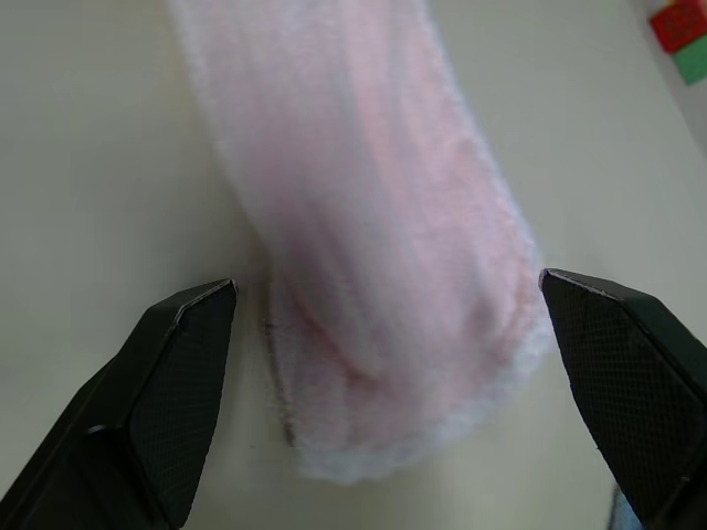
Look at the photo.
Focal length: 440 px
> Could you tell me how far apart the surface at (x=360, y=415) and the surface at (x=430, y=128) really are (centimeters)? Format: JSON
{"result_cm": 9.9}
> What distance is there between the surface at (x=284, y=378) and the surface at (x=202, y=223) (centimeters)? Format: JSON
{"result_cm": 4.1}
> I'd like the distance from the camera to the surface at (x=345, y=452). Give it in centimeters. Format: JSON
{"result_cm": 10.4}
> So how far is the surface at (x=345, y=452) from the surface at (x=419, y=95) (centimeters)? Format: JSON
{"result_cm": 11.8}
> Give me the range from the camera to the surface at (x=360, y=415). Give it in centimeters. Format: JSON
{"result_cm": 10.8}
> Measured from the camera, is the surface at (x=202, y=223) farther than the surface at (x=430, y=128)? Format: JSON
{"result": false}
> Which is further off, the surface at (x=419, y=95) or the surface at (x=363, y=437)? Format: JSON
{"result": "surface at (x=419, y=95)"}
